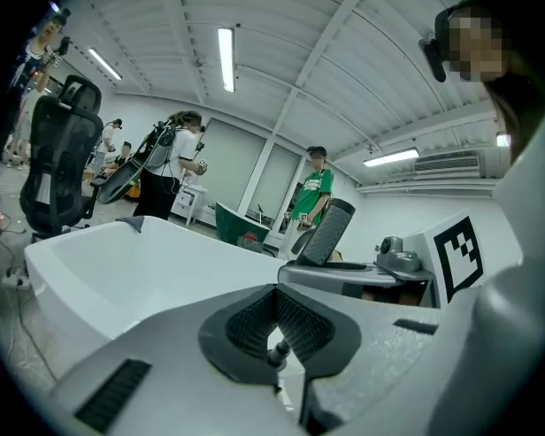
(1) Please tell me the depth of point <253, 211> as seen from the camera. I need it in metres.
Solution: Roughly 3.469 m.
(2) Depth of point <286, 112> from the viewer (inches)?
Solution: Roughly 89.5 in.
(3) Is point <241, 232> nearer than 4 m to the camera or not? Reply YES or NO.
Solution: YES.
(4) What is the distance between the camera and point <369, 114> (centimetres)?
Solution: The depth is 161.4 cm.
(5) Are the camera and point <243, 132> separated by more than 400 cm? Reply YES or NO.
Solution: NO.
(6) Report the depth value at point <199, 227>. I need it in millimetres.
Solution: Close to 2745 mm.
